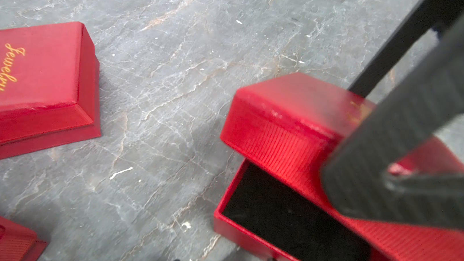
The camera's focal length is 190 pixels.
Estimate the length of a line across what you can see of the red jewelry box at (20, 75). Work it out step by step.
Actual size ≈ 8.5 cm
Endpoints: (16, 28), (29, 152)
Size in the image = √((29 - 16)² + (152 - 28)²) = 125 px
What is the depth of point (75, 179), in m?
0.13
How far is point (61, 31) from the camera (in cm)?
14.1
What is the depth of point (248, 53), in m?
0.20
